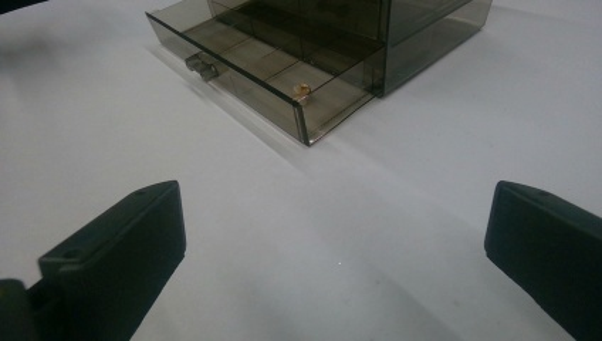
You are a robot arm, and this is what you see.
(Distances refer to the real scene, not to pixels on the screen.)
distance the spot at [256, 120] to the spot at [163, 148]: 63 millimetres
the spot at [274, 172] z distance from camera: 178 millimetres
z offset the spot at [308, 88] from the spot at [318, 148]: 35 millimetres
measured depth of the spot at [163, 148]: 202 millimetres
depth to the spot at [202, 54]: 231 millimetres
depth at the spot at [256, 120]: 212 millimetres
